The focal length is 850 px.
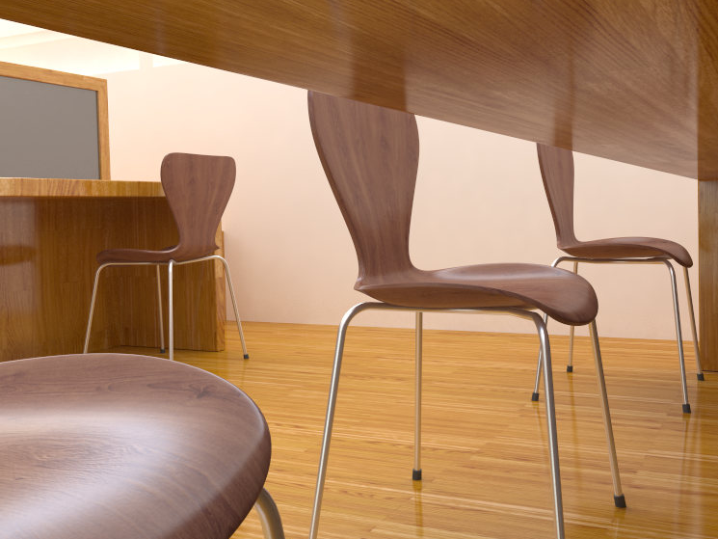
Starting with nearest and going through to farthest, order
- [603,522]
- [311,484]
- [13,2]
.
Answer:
[13,2] → [603,522] → [311,484]

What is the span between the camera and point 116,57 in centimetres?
442

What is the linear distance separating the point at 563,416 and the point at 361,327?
166cm

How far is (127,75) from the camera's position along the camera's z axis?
162 inches

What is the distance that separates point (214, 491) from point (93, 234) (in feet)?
9.33

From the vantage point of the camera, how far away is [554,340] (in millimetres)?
3166

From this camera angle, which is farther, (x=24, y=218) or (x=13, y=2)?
(x=24, y=218)

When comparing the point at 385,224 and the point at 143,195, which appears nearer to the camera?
the point at 385,224

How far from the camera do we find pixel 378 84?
41 cm

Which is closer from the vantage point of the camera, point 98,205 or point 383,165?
point 383,165

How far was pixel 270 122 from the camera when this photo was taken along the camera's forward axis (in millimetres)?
3791

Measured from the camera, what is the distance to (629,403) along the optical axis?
216 cm

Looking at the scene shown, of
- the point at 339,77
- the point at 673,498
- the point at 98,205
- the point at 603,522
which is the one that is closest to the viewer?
the point at 339,77

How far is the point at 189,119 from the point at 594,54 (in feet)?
12.4

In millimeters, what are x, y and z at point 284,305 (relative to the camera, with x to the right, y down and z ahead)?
(-333, 159, 3826)

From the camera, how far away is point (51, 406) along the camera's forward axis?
563 mm

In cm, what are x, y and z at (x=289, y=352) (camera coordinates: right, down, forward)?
(-25, 29, 303)

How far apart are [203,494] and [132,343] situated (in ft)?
9.58

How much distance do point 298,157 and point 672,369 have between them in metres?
1.85

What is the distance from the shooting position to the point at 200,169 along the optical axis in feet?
8.74

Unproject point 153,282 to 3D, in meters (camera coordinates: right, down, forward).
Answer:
(-0.77, 0.05, 3.18)

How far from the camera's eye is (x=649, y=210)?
313 centimetres

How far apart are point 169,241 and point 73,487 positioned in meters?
2.77
